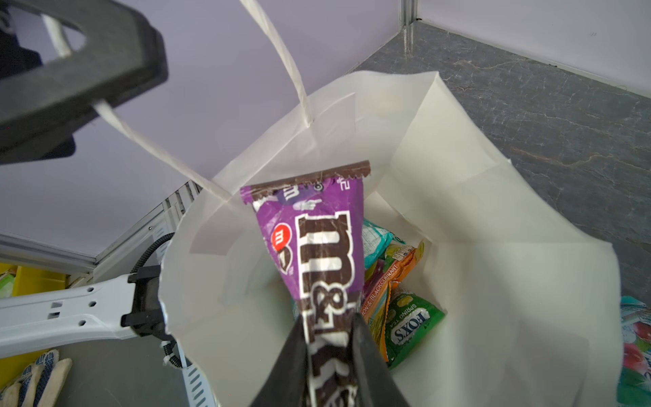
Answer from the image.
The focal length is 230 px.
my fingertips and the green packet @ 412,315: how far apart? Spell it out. eighteen centimetres
